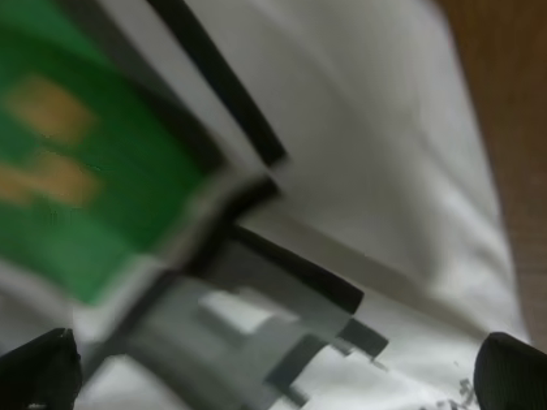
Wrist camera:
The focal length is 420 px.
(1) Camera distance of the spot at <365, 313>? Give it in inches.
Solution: In camera coordinates, the spot at <365, 313> has a depth of 6.6 in.
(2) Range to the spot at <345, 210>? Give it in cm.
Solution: Measured from the camera, the spot at <345, 210> is 16.0 cm away.
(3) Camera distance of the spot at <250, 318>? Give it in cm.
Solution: The spot at <250, 318> has a depth from the camera of 16.9 cm.
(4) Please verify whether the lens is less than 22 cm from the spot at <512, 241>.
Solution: Yes
